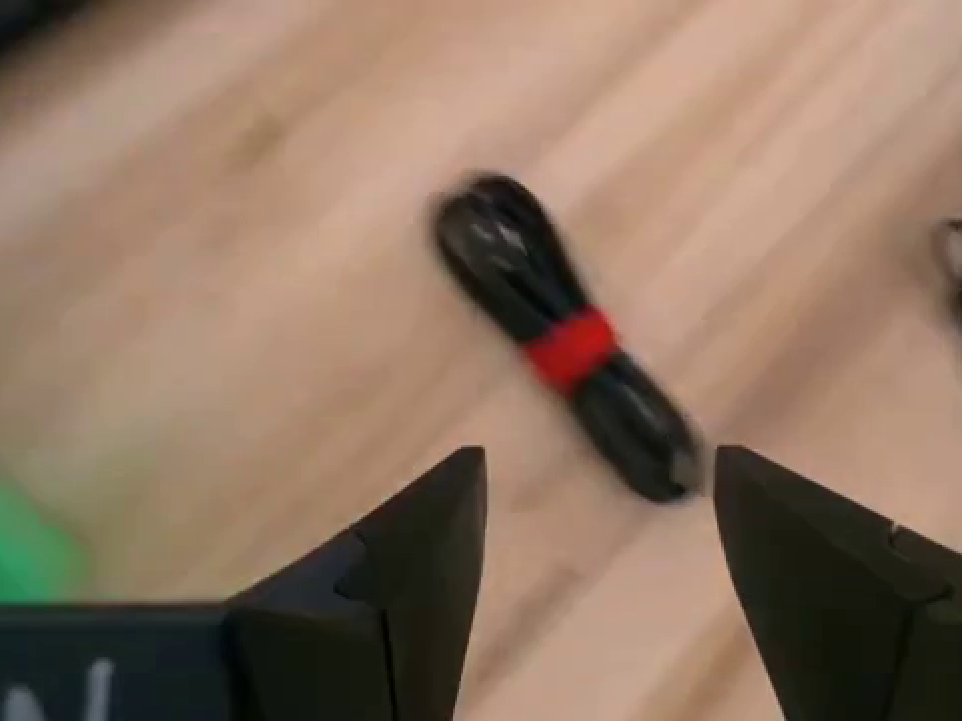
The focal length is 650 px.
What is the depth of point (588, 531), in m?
0.224
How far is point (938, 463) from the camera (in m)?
0.258
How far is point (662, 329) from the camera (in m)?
0.238
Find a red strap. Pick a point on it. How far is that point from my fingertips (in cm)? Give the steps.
Where the fingertips would meet: pixel (606, 479), depth: about 11.0 cm
Red strap: pixel (570, 353), depth: about 21.0 cm
Ahead = object depth - fingertip depth = 21.0 - 11.0 = 10.0 cm
Right of the fingertips: about -0.3 cm
Down from the fingertips: about -2.3 cm
Total distance = sqrt(ahead^2 + right^2 + down^2) = sqrt(10.0^2 + (-0.3)^2 + (-2.3)^2) = 10.3 cm
